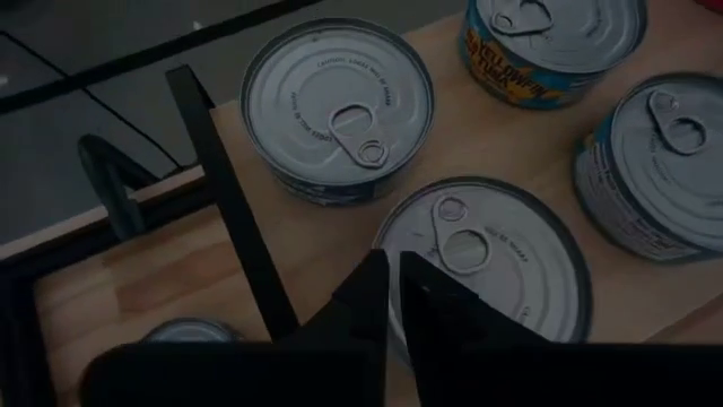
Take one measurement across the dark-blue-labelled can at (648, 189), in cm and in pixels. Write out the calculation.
Real span ≈ 8.3 cm
Endpoints: (648, 79), (648, 258)
Span in the image = 258 - 79 = 179 px
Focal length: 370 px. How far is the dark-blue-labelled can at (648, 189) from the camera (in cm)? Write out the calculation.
Depth = focal length × real span / span in the image = 370 × 8.3 / 179 = 17.2 cm
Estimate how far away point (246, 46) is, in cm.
132.6
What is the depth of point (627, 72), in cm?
20.8
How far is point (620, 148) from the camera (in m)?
0.16
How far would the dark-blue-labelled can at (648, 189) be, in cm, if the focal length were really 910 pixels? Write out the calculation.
Depth = focal length × real span / span in the image = 910 × 8.3 / 179 = 42.2 cm
